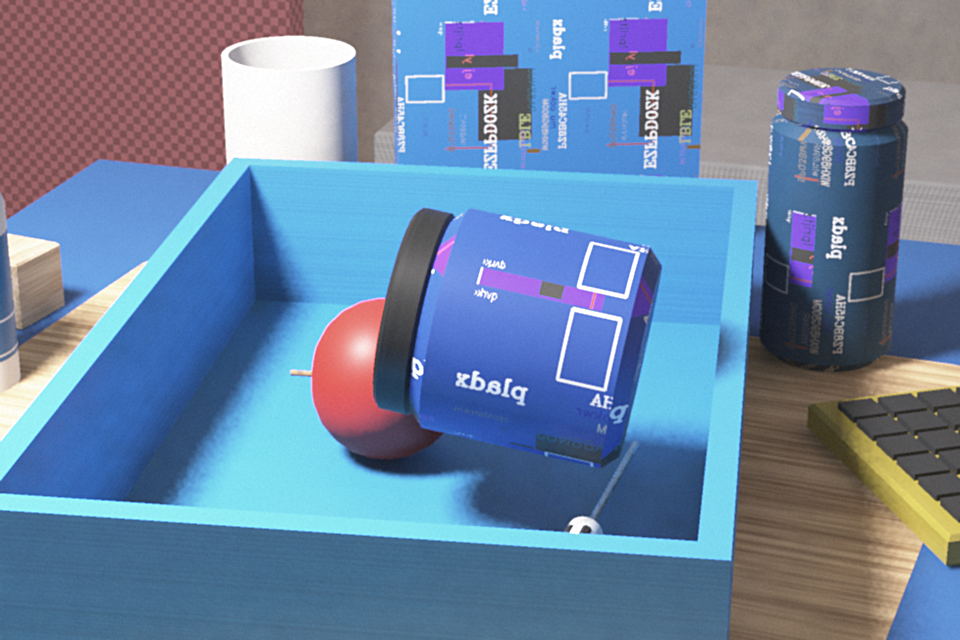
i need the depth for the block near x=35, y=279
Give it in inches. about 40.7 inches
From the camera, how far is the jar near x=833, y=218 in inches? about 37.4 inches
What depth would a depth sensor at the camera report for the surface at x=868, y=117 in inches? about 36.8 inches
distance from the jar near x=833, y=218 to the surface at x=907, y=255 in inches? about 7.6 inches
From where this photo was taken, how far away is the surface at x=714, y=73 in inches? about 111.9 inches
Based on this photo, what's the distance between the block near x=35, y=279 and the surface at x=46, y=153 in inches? about 81.4 inches
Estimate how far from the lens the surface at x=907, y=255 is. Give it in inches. about 44.5 inches
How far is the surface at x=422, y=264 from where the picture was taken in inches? about 30.9 inches
